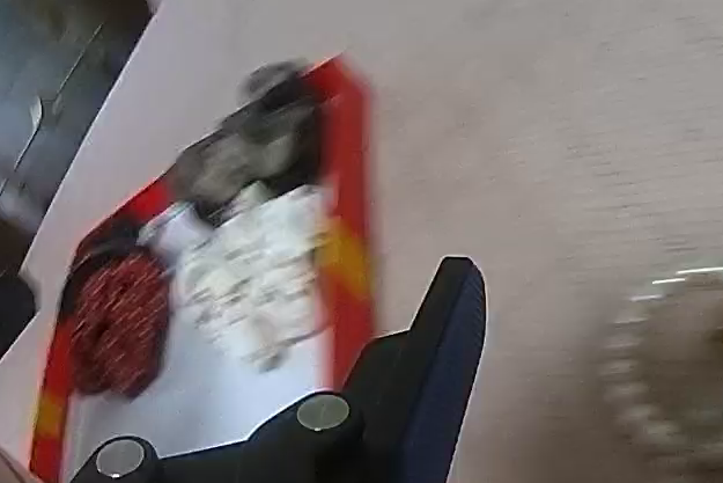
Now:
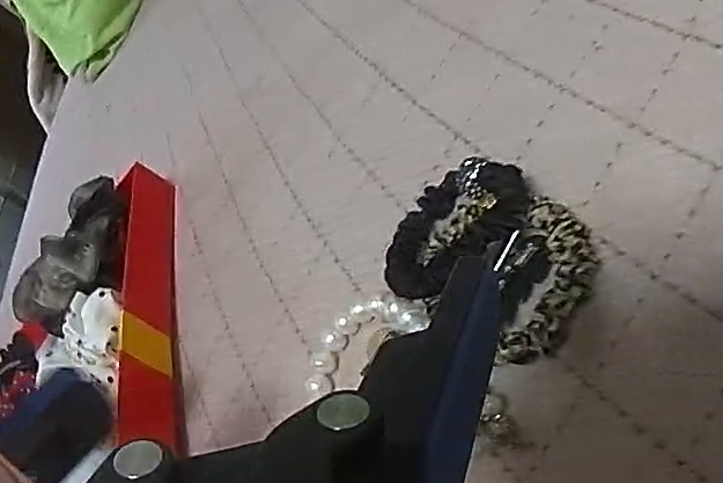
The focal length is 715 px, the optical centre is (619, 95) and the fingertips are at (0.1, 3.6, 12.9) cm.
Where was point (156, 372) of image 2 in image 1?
[352, 296]
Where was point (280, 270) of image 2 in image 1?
[553, 212]
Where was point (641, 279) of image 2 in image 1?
out of view
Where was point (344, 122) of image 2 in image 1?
[641, 70]
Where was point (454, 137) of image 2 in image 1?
out of view
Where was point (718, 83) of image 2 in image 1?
out of view
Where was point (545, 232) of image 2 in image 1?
out of view
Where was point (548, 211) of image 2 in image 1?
out of view
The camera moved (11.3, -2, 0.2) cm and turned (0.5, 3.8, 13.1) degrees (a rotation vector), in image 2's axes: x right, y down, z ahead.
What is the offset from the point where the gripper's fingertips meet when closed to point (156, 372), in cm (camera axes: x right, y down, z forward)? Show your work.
Same point in image 1: (352, 296)
Lens distortion: too large to triangulate
Depth ≈ 26.3 cm
Right of the camera ≈ -21.5 cm
Down from the camera ≈ 12.9 cm
From the fingertips = (right, down, depth) - fingertips = (-21.5, 12.9, 26.3) - (0.1, 3.6, 12.9) = (-21.6, 9.3, 13.4) cm
Between the fingers? no
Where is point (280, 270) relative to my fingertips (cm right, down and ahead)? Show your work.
Same point in image 1: (553, 212)
Lens distortion: too large to triangulate
Depth ≈ 27.7 cm
Right of the camera ≈ -14.6 cm
Down from the camera ≈ 7.5 cm
From the fingertips = (right, down, depth) - fingertips = (-14.6, 7.5, 27.7) - (0.1, 3.6, 12.9) = (-14.7, 3.9, 14.8) cm
Between the fingers? no
